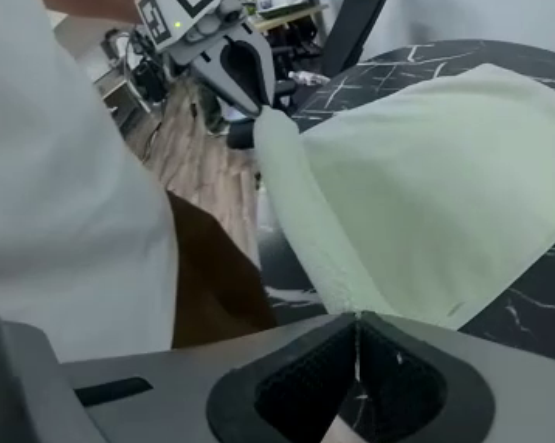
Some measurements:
Of the two, the spot at (x=476, y=10) and the spot at (x=242, y=240), the one nearest the camera is the spot at (x=476, y=10).
Along the camera's viewing axis, the spot at (x=213, y=76) is 0.244 meters out.
The picture puts the spot at (x=225, y=200) at a depth of 1.526 meters.
The spot at (x=481, y=186) is at a depth of 0.172 meters.
